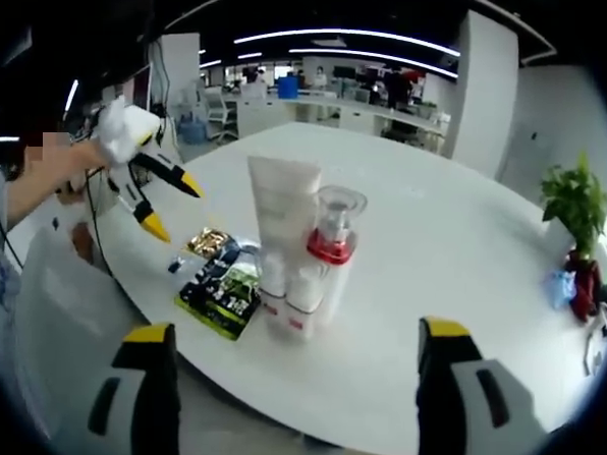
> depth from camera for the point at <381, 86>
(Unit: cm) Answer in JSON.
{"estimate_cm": 369.7}
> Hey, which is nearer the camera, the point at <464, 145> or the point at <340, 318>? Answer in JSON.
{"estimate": "point at <340, 318>"}
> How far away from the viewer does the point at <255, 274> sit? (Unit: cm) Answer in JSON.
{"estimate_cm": 29.6}
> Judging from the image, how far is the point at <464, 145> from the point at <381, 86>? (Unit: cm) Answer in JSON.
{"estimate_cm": 278.0}
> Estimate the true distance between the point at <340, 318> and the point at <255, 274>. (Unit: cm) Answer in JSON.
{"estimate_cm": 13.3}
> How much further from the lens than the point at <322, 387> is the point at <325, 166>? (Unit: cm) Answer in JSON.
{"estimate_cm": 44.7}
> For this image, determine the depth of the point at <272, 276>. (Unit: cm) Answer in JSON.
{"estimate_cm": 17.2}
